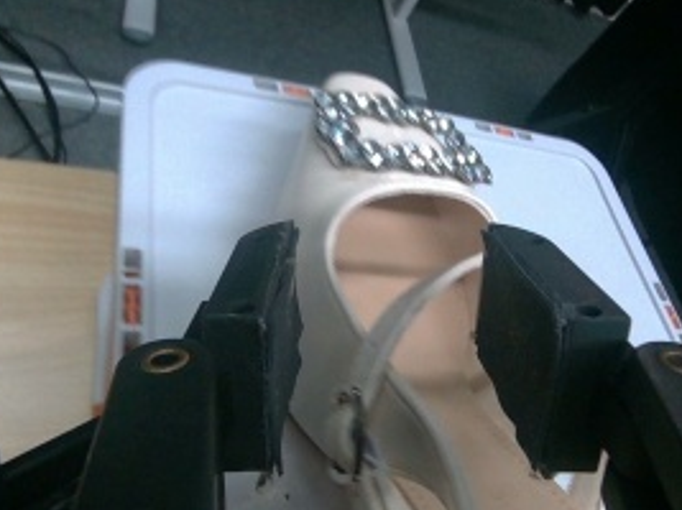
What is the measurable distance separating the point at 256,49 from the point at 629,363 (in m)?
1.506

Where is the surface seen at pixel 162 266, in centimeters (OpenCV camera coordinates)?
(-5.3, 0.3, 16.6)

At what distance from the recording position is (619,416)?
0.241 ft

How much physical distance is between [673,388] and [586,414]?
1.7 centimetres

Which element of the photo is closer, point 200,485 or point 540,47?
point 200,485

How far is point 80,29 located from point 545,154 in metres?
1.267

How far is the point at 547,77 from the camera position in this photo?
77.94 inches

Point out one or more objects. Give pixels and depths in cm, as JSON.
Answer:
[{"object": "shelf", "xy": [210, 167], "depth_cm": 19.2}]

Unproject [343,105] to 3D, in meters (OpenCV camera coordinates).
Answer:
(0.001, -0.050, 0.186)

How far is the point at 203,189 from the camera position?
18.6 cm

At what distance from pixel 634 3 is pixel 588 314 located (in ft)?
4.981

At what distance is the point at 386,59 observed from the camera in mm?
1659

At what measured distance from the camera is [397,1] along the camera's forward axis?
1802 millimetres

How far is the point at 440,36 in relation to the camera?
1.827 m

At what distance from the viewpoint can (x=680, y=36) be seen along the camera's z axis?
3.907 ft

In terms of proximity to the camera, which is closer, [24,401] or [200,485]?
[200,485]

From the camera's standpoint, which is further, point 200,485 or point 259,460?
point 259,460

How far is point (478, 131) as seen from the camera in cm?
26.6
